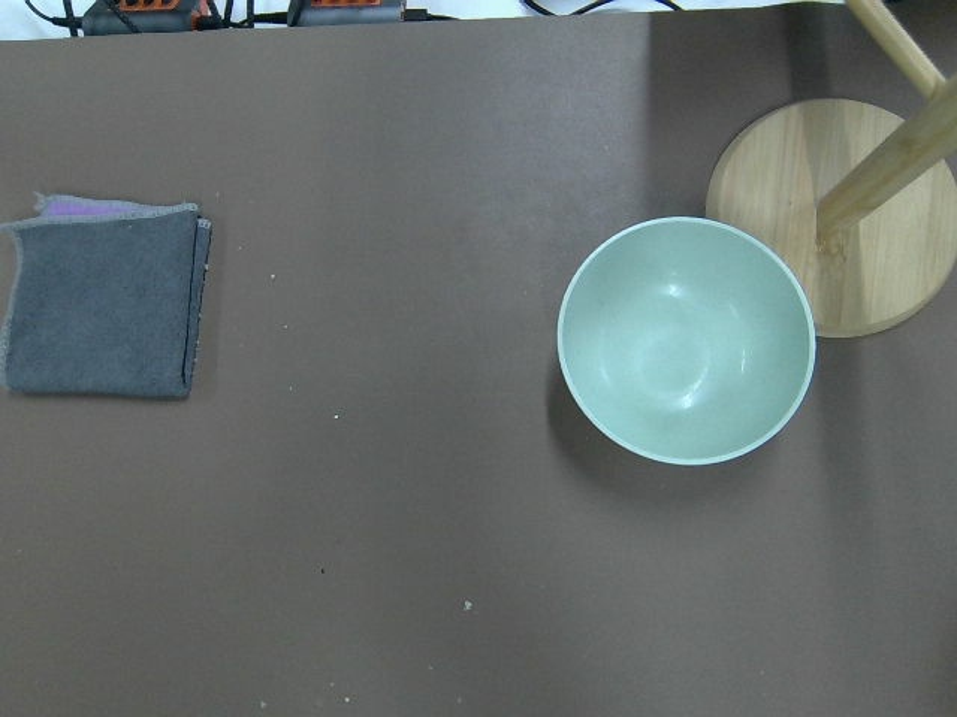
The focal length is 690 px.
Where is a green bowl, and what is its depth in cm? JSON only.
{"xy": [685, 324], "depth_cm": 41.2}
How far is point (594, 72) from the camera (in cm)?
45.8
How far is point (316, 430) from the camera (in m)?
0.430
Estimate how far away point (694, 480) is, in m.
0.409
